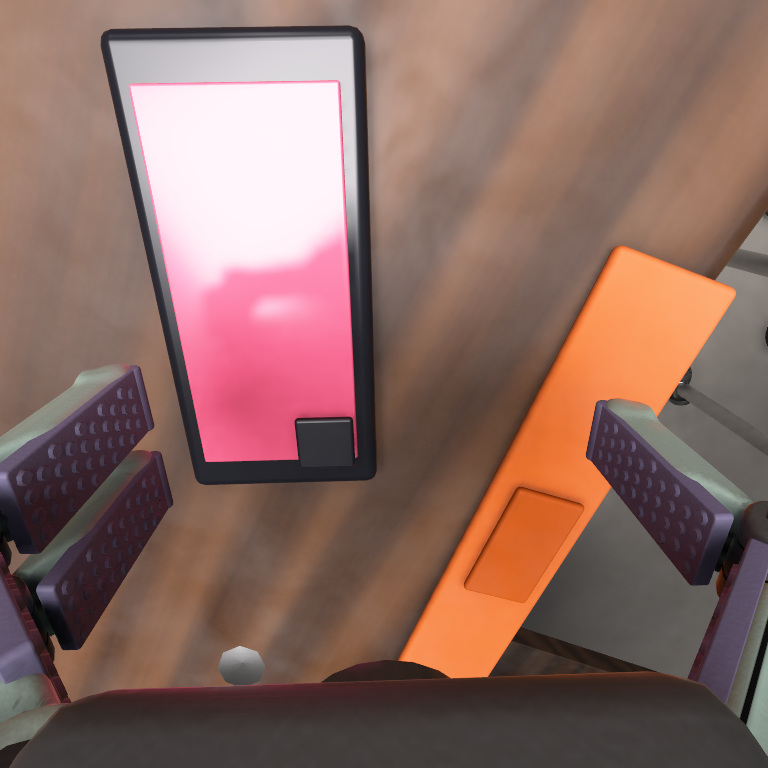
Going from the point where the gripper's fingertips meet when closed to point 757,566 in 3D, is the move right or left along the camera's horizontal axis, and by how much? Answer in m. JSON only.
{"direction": "right", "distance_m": 0.062}

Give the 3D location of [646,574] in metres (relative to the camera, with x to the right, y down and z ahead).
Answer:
(0.676, 0.491, 1.213)

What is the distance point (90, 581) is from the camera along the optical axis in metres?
0.100

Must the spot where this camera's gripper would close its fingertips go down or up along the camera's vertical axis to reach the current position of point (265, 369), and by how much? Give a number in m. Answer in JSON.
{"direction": "up", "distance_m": 0.019}

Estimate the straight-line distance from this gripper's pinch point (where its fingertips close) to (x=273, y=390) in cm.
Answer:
5.7

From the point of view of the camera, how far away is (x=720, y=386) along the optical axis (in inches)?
39.19

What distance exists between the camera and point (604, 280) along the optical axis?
164 millimetres

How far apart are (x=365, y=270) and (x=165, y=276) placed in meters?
0.067

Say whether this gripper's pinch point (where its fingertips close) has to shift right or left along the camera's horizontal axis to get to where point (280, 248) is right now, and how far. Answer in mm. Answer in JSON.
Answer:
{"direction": "left", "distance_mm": 31}

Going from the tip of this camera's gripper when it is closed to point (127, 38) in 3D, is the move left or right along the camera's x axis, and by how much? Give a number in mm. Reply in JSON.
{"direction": "left", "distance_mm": 69}

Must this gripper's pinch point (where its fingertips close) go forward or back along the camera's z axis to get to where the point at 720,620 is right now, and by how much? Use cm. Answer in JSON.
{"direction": "back", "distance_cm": 6.5}

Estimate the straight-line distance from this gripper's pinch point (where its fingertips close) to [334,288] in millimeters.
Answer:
54

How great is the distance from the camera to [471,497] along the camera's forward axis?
0.683ft

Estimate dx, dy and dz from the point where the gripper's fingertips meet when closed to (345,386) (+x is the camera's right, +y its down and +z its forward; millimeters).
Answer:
(-12, -13, 41)

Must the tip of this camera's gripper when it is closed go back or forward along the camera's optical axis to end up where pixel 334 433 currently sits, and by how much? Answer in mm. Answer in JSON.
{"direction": "forward", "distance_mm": 45}

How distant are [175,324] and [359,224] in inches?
2.85

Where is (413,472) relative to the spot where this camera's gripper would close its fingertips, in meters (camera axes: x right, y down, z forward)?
(0.015, 0.024, 0.070)

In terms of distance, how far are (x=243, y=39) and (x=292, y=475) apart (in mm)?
145

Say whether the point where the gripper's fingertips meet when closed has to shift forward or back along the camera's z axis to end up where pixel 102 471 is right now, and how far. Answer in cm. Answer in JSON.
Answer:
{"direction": "back", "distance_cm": 2.7}

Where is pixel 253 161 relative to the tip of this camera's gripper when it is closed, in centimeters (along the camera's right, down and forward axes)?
(-3.7, -8.1, 0.9)
